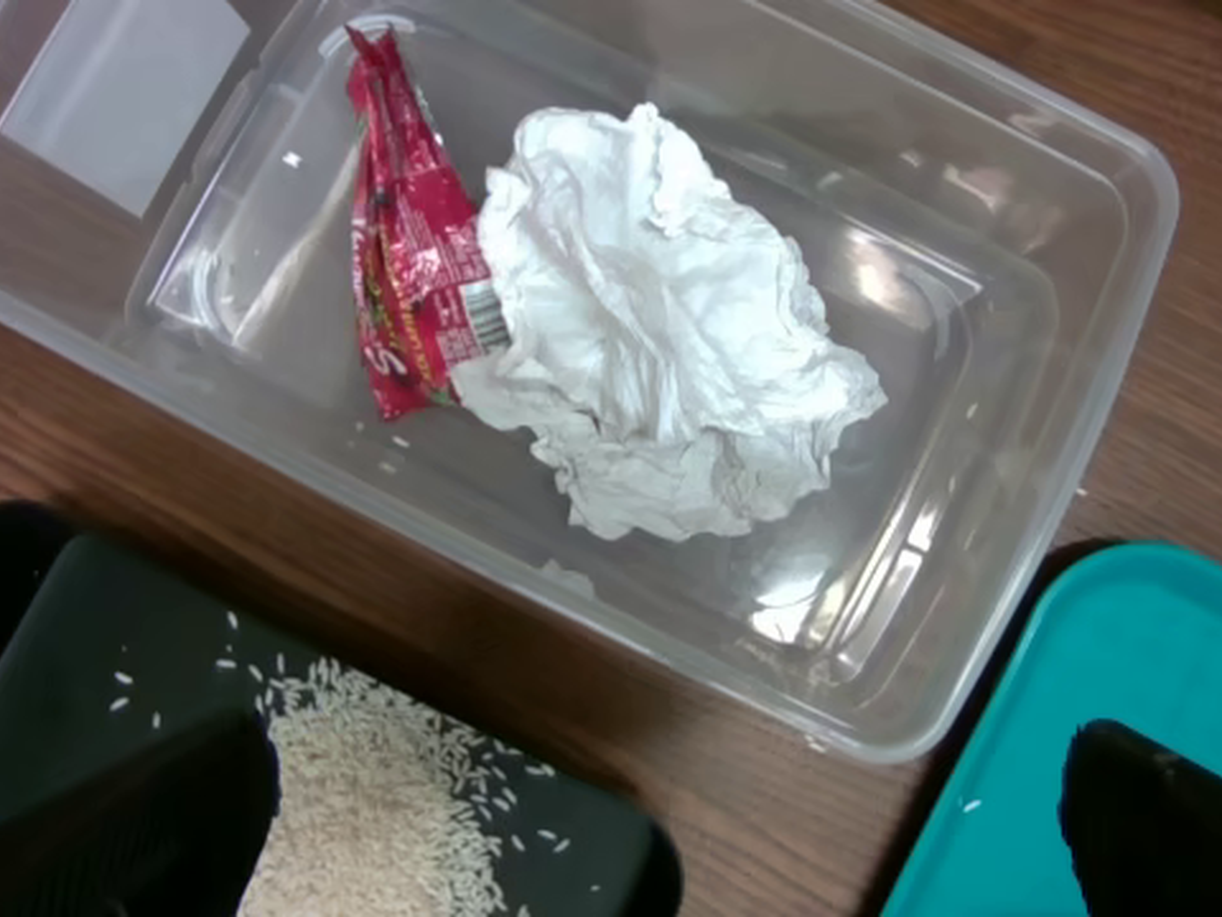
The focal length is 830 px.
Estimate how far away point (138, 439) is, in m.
0.319
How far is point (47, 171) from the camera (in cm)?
25.4
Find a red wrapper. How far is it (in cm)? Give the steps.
Pixel: (428, 306)
Opposite edges: (355, 227), (468, 199)
Size in pixels = sqrt((468 - 355)^2 + (227 - 199)^2) = 116 px
Physical size ≈ 4.2 cm
Depth = focal length * physical size / size in pixels = 830 * 4.2 / 116 = 30.1 cm
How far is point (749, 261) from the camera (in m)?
0.304
